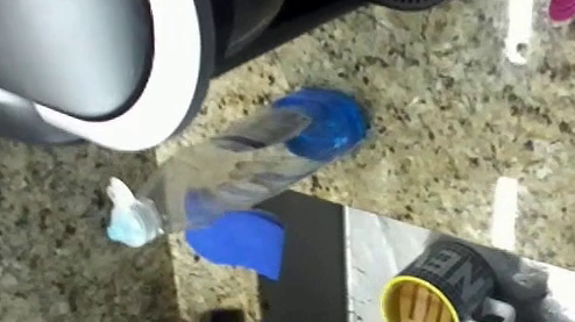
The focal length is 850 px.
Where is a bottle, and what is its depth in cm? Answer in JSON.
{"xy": [227, 173], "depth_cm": 64.0}
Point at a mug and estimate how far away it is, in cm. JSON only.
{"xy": [449, 270], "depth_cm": 86.6}
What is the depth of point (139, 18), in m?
0.388
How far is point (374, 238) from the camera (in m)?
0.960
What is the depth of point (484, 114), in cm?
63.6
